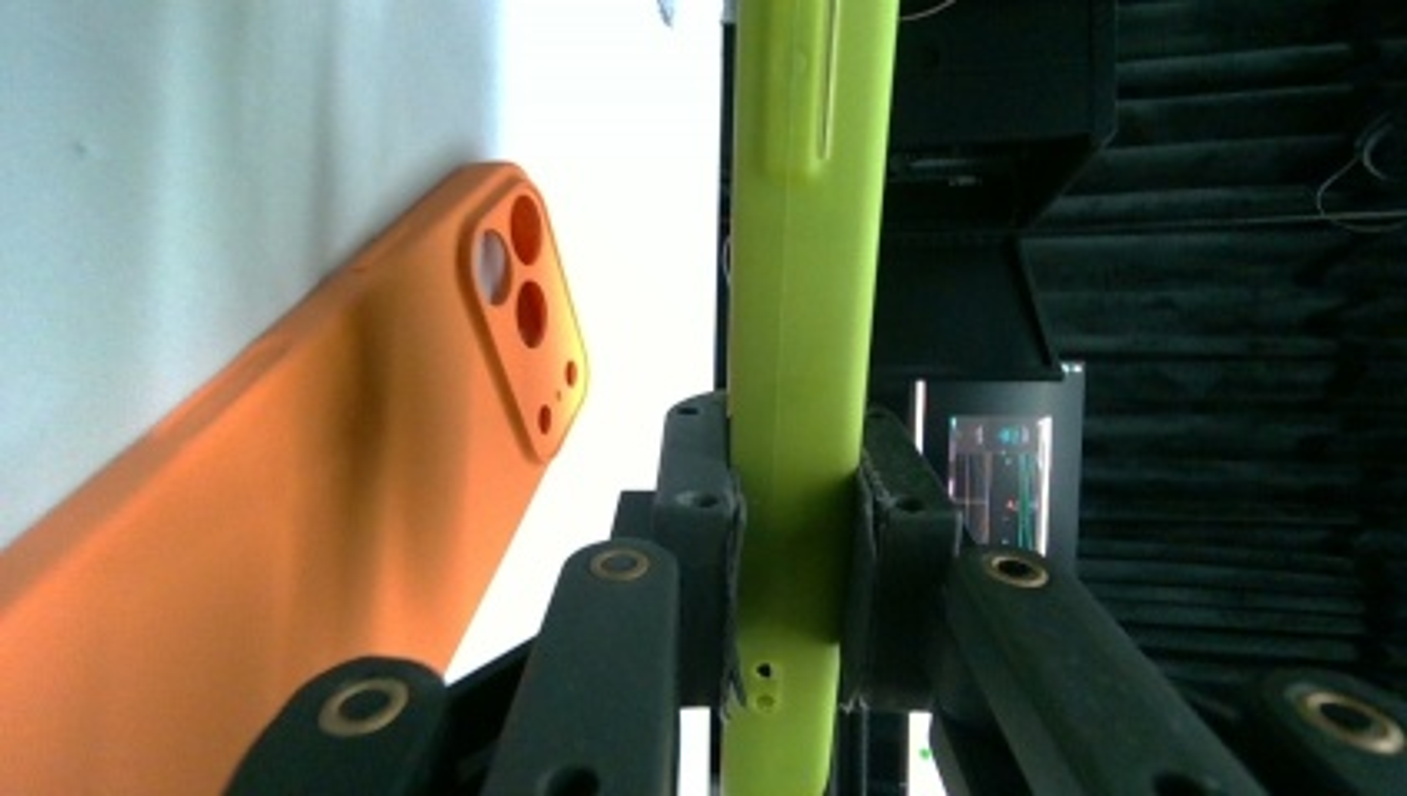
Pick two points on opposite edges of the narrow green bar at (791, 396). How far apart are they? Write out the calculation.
True size: about 1.5 cm
Edge pixels: (732, 394), (865, 400)
Size in the image = sqrt((865 - 732)^2 + (400 - 394)^2) = 133 px
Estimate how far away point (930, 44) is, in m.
1.10
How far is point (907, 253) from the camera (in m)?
1.42
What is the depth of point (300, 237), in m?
0.12
